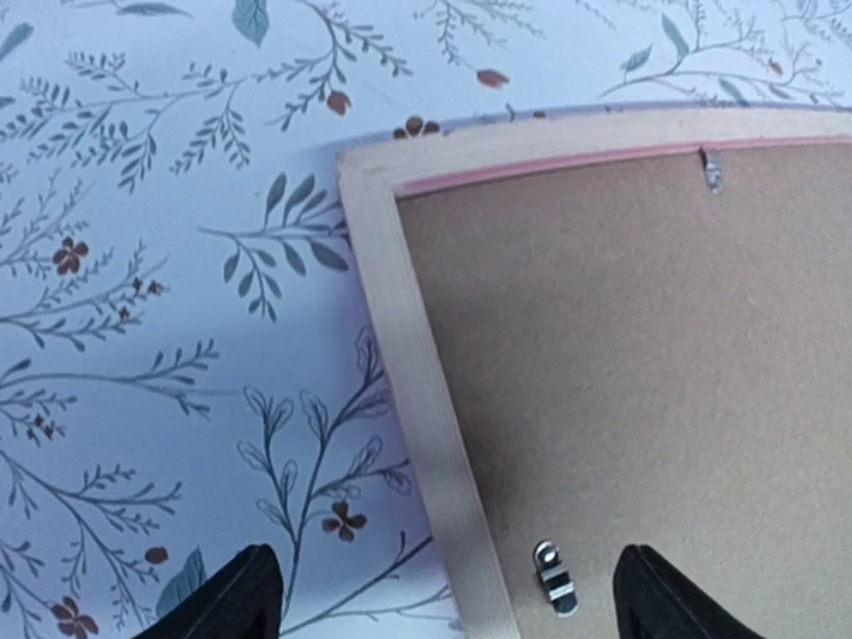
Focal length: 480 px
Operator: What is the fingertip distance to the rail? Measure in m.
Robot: roughly 0.04 metres
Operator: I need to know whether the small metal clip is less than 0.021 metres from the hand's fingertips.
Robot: no
